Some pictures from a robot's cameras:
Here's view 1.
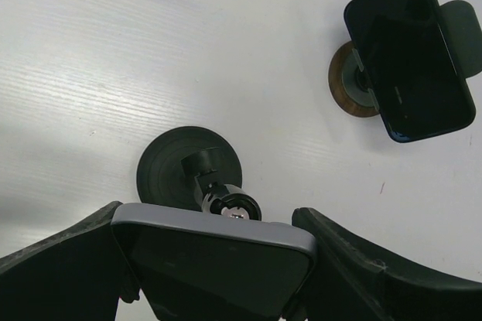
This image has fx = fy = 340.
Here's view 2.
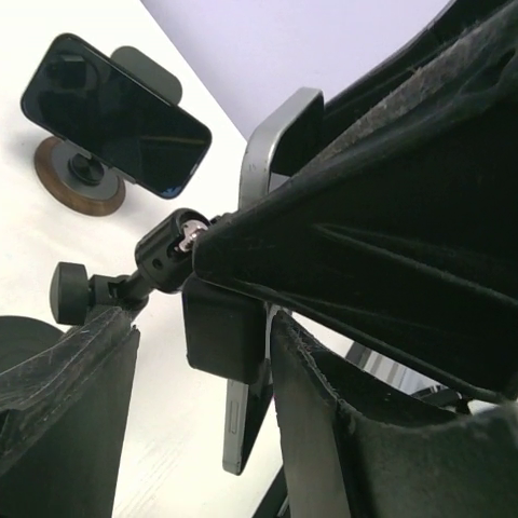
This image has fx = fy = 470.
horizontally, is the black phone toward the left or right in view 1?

Right.

